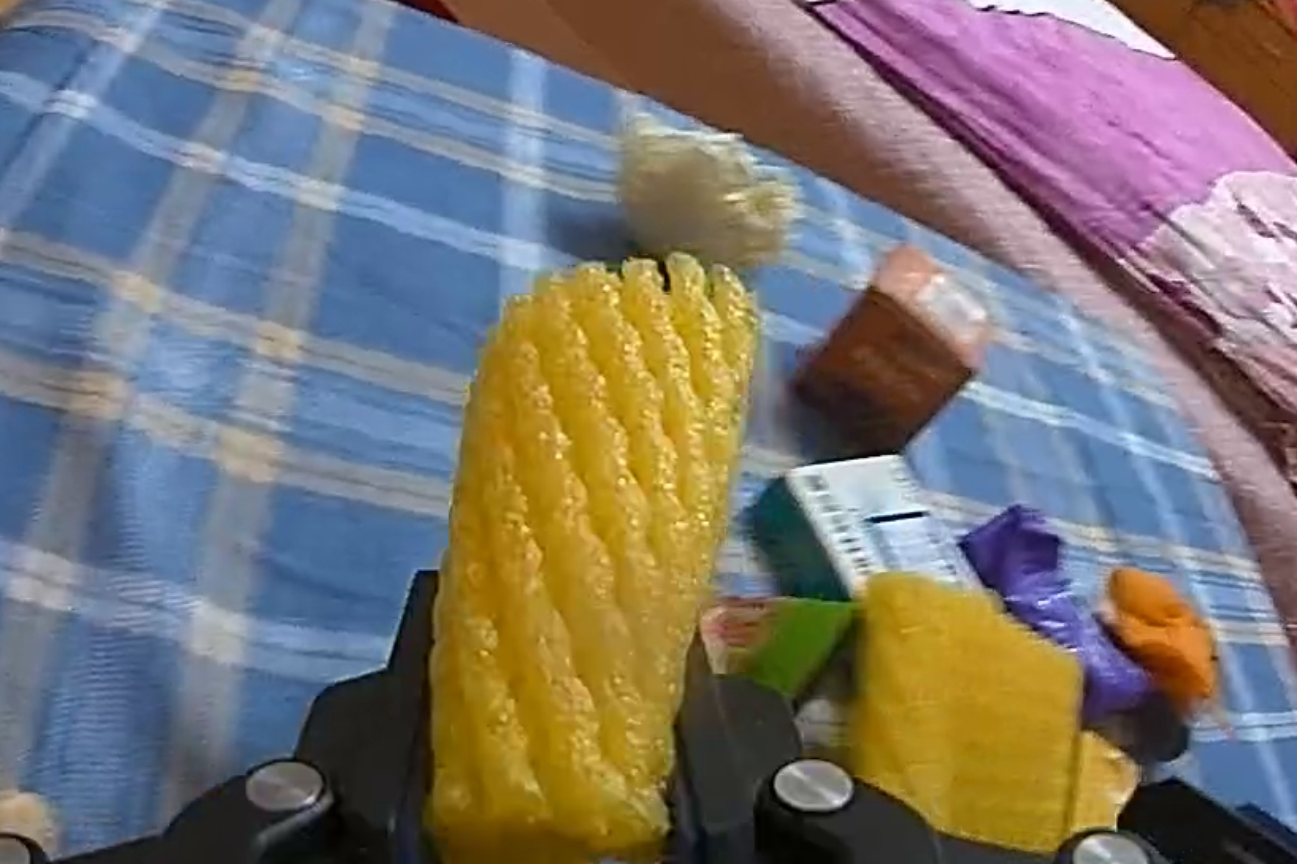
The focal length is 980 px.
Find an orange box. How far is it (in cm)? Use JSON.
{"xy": [906, 344], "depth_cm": 29.0}
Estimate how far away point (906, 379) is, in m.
0.295
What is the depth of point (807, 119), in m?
0.920
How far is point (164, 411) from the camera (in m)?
0.213
